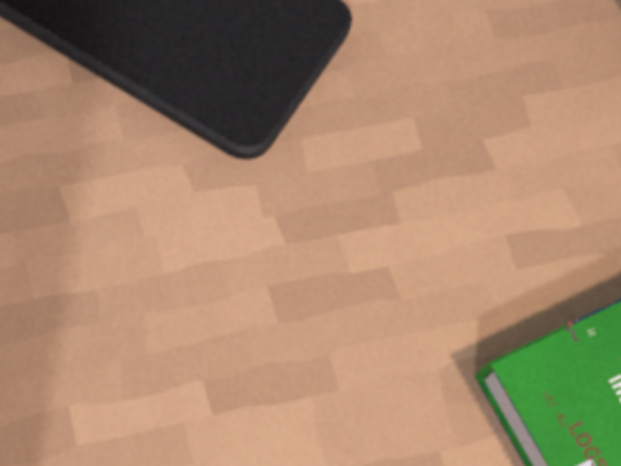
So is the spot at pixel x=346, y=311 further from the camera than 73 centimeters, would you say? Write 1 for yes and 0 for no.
0

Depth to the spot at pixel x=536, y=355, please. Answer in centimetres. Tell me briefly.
From where the picture was taken, the spot at pixel x=536, y=355 is about 35.9 centimeters away.

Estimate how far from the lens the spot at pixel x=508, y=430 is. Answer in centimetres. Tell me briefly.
Looking through the camera, the spot at pixel x=508, y=430 is about 36.6 centimeters away.

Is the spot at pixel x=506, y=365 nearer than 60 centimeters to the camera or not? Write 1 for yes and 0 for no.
1

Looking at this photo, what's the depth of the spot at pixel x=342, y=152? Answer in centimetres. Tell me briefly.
The z-distance from the camera to the spot at pixel x=342, y=152 is 39.4 centimeters.

